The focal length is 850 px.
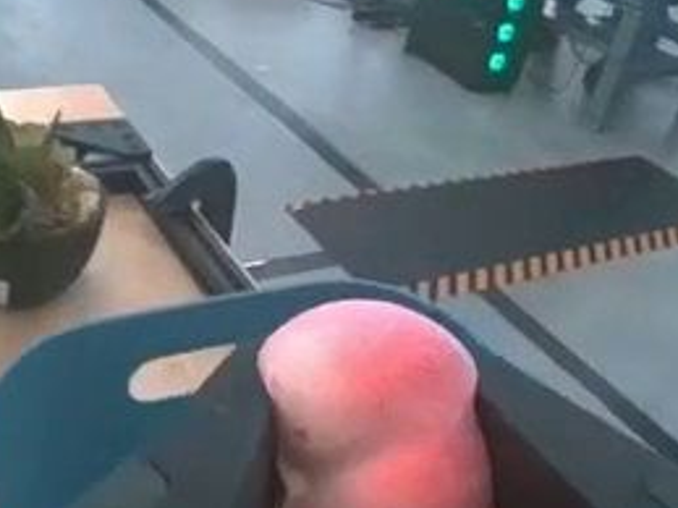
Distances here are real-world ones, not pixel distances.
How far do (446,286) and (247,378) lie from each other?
2168 millimetres

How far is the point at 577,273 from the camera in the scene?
8.069ft

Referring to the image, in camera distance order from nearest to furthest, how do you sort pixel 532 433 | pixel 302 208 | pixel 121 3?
pixel 532 433
pixel 302 208
pixel 121 3

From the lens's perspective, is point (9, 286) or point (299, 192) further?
point (299, 192)

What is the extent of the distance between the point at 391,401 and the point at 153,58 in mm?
3201

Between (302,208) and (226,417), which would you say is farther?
(302,208)

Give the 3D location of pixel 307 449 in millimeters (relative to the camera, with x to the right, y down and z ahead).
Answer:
(-3, 20, 87)

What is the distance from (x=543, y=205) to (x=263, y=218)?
0.95 meters

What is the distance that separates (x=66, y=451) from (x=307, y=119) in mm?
2680

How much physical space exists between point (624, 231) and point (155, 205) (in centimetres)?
234.3

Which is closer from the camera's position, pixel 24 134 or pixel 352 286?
pixel 352 286

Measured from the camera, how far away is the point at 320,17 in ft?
12.77

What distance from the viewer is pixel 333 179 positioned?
259.6 cm

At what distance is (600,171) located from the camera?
3.03 metres

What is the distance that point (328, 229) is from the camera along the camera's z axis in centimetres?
236.5

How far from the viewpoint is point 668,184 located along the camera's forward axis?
3.06m

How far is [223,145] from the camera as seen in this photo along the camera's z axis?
2641 millimetres

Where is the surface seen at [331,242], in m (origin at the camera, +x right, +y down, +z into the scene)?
(-0.028, -0.033, 2.303)

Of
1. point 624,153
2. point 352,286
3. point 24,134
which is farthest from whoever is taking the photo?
point 624,153

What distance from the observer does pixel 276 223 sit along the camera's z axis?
2310mm

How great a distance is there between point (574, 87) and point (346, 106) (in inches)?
46.18

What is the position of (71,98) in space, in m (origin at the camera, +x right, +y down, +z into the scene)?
(-0.234, -0.136, 0.723)

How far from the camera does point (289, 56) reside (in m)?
3.40
